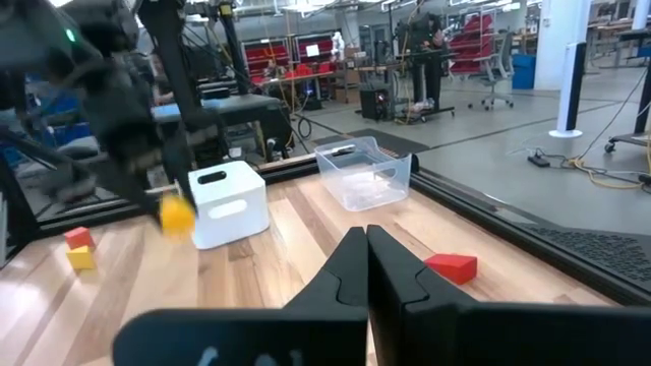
If a robot asked for the item further right, in the camera's view, chose wrongly, which did it take, the yellow cylinder at pixel 177,215 or the red wedge?
the yellow cylinder

For a vector drawn from the red wedge to the yellow cylinder at pixel 177,215 in image coordinates, does its horizontal component point left or right?
left

